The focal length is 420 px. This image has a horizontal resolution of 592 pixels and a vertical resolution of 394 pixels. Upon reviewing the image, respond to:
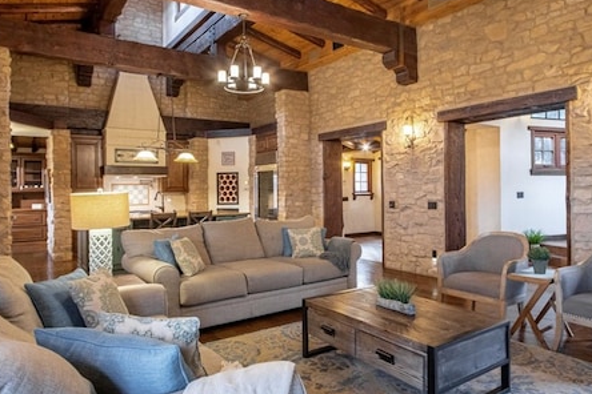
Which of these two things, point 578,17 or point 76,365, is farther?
point 578,17

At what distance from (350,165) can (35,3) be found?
7399 mm

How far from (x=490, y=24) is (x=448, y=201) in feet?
7.52

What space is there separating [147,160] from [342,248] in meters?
5.61

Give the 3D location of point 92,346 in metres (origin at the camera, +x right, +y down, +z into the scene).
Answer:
(-0.67, 0.49, 1.47)

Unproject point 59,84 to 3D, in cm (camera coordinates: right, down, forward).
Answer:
(-464, -224, 837)

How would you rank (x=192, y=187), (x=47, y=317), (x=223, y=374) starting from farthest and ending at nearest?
(x=192, y=187), (x=47, y=317), (x=223, y=374)

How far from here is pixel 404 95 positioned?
602 cm

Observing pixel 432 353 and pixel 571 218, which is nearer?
pixel 432 353

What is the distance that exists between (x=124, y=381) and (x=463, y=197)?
16.7ft

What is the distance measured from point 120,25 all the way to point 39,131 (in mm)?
2719

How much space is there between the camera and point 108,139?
335 inches

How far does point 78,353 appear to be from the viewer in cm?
147

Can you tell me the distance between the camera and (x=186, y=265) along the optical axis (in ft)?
12.8

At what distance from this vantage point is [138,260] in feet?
13.2

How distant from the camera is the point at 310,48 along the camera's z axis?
299 inches

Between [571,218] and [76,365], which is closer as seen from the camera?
[76,365]

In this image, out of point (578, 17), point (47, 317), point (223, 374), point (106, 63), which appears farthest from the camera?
point (106, 63)

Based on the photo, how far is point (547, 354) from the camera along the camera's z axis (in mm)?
3078

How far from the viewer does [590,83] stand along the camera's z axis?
156 inches

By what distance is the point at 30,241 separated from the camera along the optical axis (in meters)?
10.4

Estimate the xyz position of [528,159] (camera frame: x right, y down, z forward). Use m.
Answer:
(4.20, -0.69, 7.24)

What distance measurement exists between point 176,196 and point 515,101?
25.1 ft
